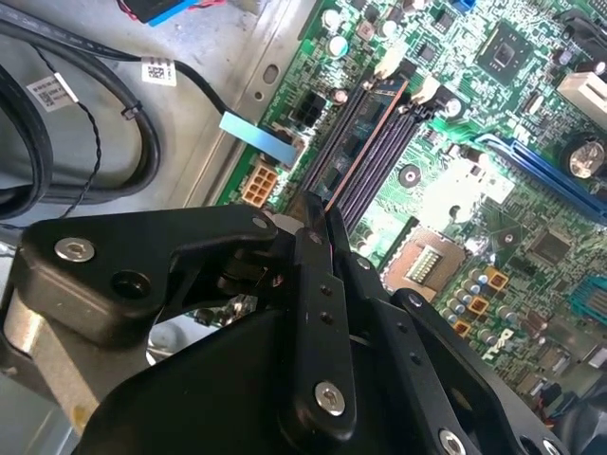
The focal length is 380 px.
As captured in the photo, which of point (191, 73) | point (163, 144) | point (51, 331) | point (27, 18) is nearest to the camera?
point (51, 331)

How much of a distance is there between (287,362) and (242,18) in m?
0.160

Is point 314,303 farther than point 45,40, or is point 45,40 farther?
point 45,40

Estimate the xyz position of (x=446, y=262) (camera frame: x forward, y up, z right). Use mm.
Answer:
(212, -20, 81)

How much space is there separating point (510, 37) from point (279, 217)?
145 millimetres

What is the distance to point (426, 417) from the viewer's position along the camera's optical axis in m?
0.065

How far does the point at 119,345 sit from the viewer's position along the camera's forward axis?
66mm

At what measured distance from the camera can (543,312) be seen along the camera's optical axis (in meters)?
0.238

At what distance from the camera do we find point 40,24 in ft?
0.444

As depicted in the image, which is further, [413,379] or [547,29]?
[547,29]

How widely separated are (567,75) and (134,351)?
22.3 cm

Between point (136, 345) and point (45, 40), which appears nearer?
point (136, 345)

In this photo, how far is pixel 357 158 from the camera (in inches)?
6.94

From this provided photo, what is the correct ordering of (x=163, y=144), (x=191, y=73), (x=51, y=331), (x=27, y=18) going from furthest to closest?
1. (x=163, y=144)
2. (x=191, y=73)
3. (x=27, y=18)
4. (x=51, y=331)

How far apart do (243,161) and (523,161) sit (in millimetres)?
140

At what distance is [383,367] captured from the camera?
80 millimetres

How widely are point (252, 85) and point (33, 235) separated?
0.134 m

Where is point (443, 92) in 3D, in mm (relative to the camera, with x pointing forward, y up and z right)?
(163, 59, 61)

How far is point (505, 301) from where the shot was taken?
23.1 centimetres

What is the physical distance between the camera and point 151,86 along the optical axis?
17.3 cm

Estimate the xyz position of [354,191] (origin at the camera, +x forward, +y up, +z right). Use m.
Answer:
(0.186, 0.018, 0.025)

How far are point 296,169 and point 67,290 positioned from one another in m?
0.130

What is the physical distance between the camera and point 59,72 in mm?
161
